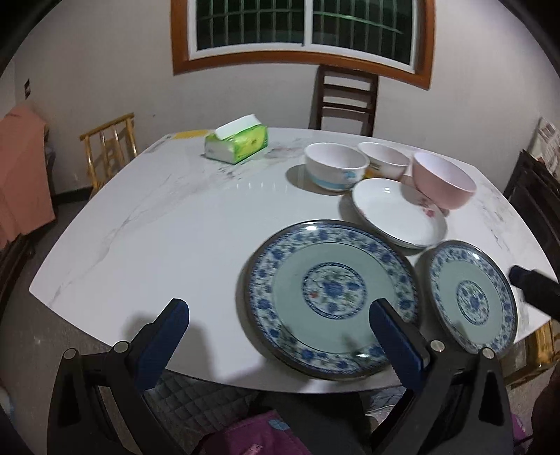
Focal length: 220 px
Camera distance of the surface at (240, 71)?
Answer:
90.1 centimeters.
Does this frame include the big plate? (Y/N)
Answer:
Y.
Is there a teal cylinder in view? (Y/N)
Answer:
N.
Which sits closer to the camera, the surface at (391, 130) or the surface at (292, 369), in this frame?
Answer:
The surface at (292, 369).
